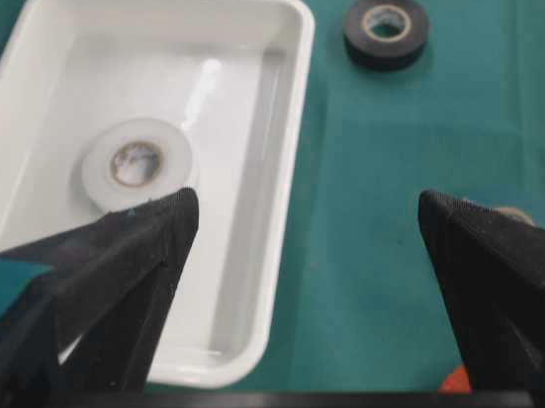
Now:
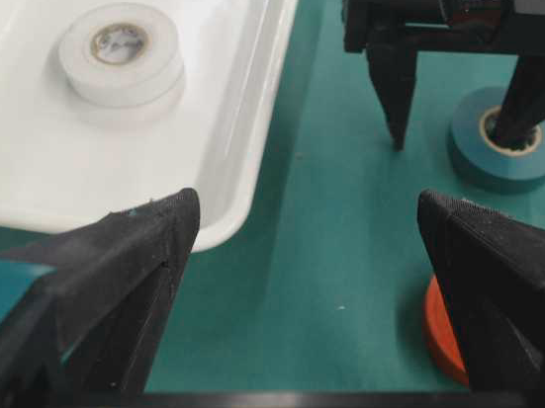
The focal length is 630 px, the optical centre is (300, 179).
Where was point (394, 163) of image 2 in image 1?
[400, 268]
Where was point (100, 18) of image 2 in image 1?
[117, 137]
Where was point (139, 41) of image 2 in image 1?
[155, 160]
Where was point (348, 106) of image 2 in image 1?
[355, 209]
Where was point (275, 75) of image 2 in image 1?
[284, 199]
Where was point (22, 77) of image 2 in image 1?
[48, 196]
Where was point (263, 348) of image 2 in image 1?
out of view
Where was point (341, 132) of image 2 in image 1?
[349, 238]
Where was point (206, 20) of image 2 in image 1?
[216, 124]
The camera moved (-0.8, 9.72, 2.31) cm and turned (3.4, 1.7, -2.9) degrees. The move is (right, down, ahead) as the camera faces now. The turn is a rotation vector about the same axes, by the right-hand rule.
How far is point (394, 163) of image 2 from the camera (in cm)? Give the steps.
In image 1: (400, 268)
Lens distortion: small
Corrected for the turn = (400, 268) rotated by (-3.4, -1.7, 2.9) degrees = (376, 311)
Parallax in y = 311 - 163 = 148 px
Pixels from centre = 311 - 179 = 132 px
Depth = (focal length * move down - pixels from centre * move ahead) / parallax = (630 * 9.72 - 132 * 2.31) / 148 = (6123.6 - 304.92) / 148 = 5818.68 / 148 = 39.3 cm
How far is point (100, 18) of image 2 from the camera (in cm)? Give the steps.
In image 1: (117, 137)
Lens distortion: small
Corrected for the turn = (117, 137) rotated by (-3.4, -1.7, 2.9) degrees = (99, 164)
Parallax in y = 164 - 18 = 146 px
Pixels from centre = 164 - 179 = -15 px
Depth = (focal length * move down - pixels from centre * move ahead) / parallax = (630 * 9.72 - (-15) * 2.31) / 146 = (6123.6 - (-34.65)) / 146 = 6158.25 / 146 = 42.2 cm
